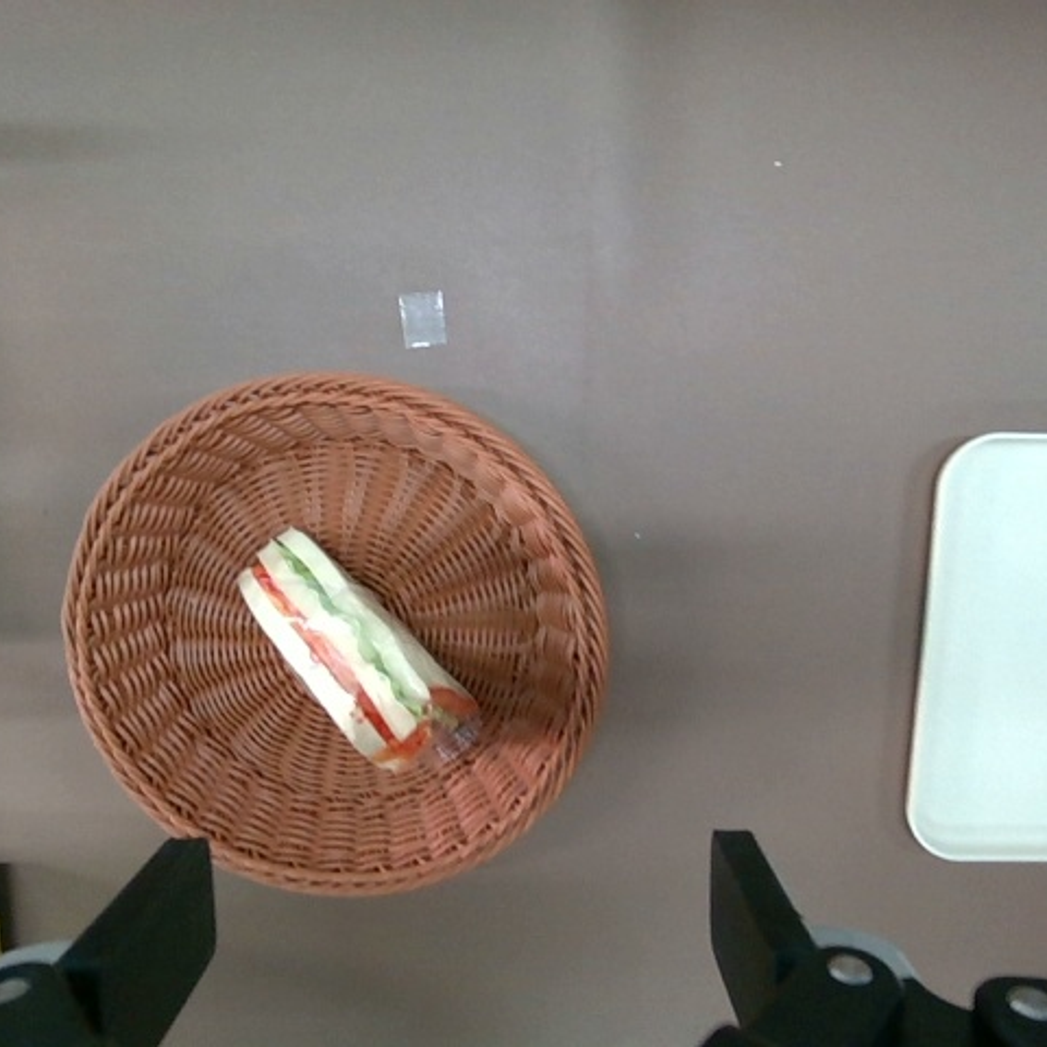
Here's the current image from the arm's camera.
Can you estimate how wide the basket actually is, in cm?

~29.4 cm

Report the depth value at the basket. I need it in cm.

~48.9 cm

